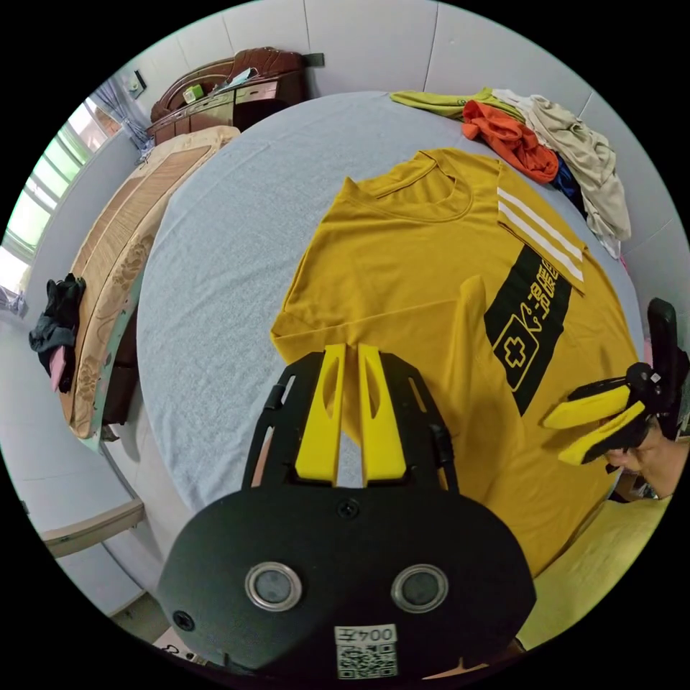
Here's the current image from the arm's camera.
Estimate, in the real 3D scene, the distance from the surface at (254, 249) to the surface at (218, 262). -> 0.058 m
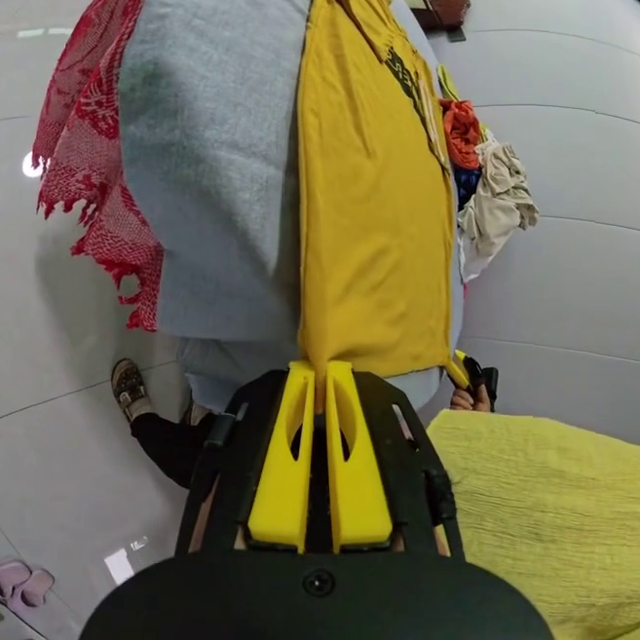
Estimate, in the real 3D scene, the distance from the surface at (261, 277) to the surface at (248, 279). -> 0.012 m
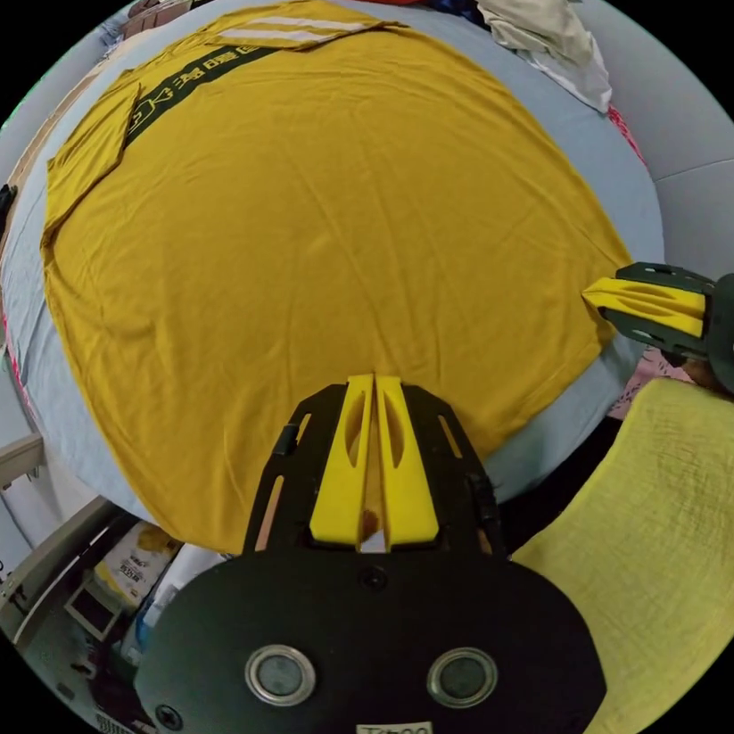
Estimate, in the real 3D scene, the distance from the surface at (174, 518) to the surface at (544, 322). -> 0.452 m
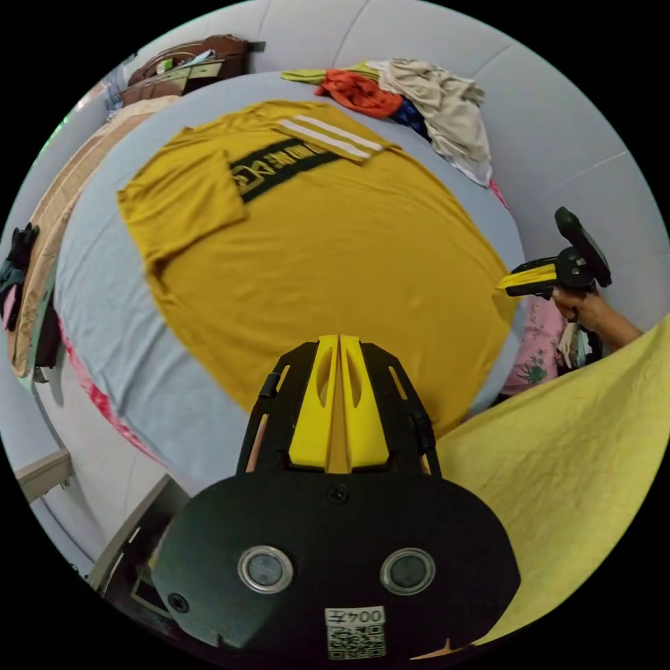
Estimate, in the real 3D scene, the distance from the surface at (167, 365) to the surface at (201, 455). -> 0.140 m
